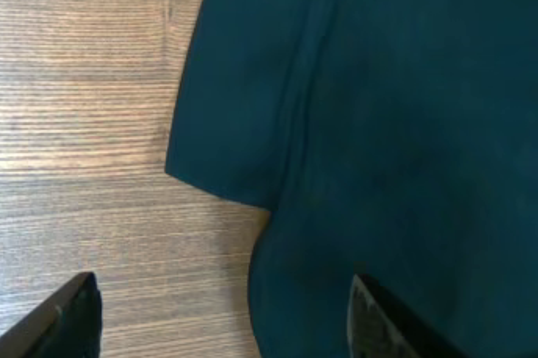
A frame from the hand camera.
**Distance between end-effector fingertips and the fabric seen at (x=455, y=83)?**
24.9 cm

